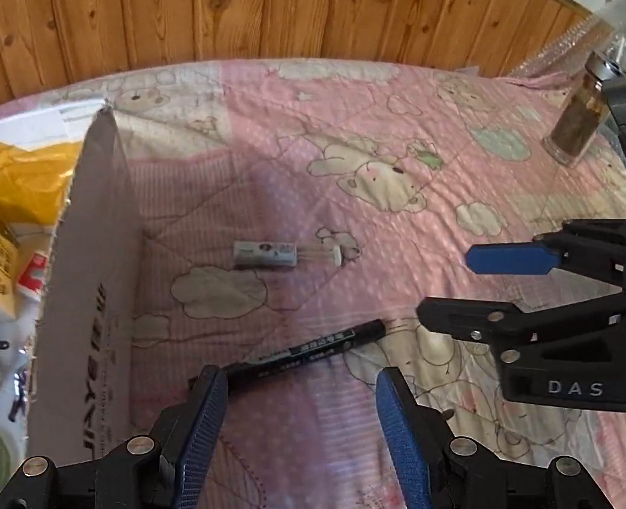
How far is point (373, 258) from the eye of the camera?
295 mm

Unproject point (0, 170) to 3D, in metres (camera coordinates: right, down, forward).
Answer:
(-0.226, -0.066, 0.194)

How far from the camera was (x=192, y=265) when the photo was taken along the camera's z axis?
265 millimetres

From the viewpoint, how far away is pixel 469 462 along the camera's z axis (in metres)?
0.07

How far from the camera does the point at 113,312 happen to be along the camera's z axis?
18.0cm

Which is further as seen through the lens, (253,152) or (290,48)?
(290,48)

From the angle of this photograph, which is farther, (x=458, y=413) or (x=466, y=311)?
(x=458, y=413)

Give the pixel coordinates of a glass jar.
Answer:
[577, 121]

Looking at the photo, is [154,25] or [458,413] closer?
[458,413]

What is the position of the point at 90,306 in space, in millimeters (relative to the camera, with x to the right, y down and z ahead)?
(-102, 23, 147)

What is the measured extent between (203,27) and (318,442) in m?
0.48

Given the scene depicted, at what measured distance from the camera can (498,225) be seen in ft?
1.13

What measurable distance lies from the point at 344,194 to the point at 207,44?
1.001ft

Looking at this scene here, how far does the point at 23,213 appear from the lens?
0.770 feet

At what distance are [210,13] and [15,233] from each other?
353 mm

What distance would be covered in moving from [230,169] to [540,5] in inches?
25.36

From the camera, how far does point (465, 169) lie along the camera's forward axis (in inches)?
15.40

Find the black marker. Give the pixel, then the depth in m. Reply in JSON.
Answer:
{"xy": [304, 356], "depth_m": 0.227}

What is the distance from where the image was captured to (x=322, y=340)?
23.4 cm
